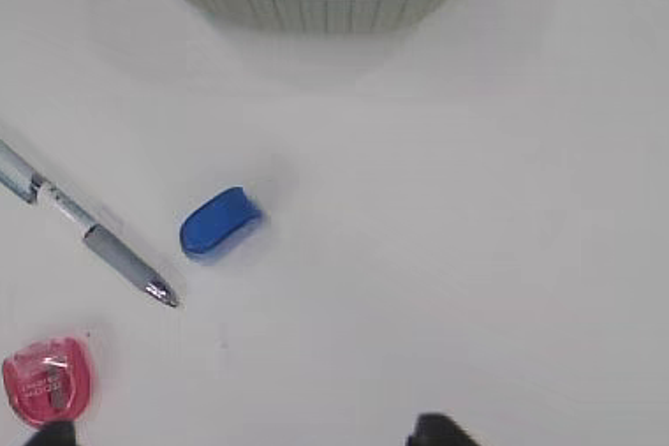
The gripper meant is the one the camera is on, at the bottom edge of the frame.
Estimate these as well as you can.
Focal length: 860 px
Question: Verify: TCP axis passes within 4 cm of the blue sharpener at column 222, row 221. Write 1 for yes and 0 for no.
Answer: 0

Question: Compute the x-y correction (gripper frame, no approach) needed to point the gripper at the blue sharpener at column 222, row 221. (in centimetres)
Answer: The gripper should go 0.2 cm to the left and 7.1 cm down.

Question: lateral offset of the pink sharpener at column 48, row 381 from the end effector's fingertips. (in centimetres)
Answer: Maybe 8.5 cm to the left.

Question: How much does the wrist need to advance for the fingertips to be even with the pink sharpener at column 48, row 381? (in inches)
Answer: 9.9 in or so.

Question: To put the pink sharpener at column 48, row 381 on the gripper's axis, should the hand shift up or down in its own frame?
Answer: To aim directly at the pink sharpener at column 48, row 381, the end effector must shift, in its own frame, down.

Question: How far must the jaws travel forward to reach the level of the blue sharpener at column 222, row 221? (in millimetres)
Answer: About 262 mm.

